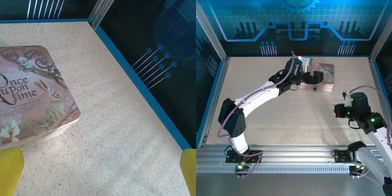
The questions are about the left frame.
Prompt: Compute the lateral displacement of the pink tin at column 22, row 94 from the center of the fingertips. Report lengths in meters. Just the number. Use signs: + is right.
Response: -0.132

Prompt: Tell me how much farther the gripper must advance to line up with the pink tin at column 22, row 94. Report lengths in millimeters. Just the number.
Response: 167

